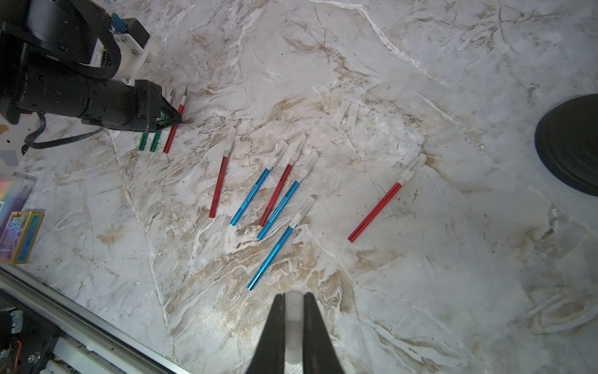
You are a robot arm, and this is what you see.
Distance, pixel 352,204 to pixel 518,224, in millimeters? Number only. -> 180
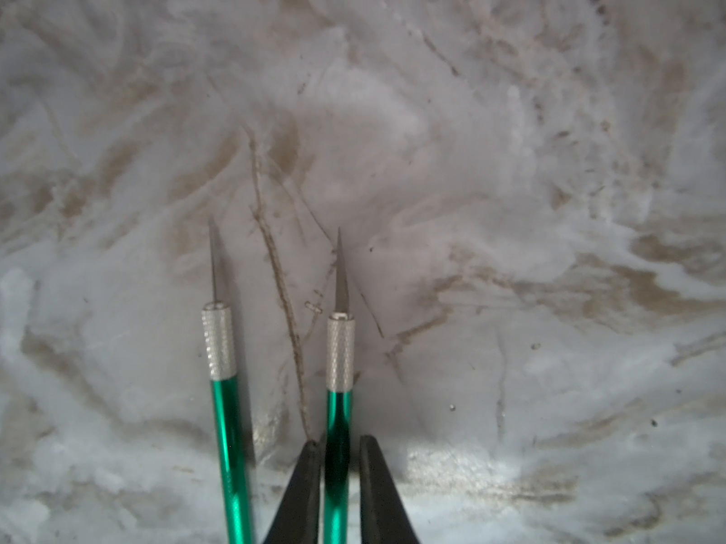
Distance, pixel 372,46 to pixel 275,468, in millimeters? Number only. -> 121
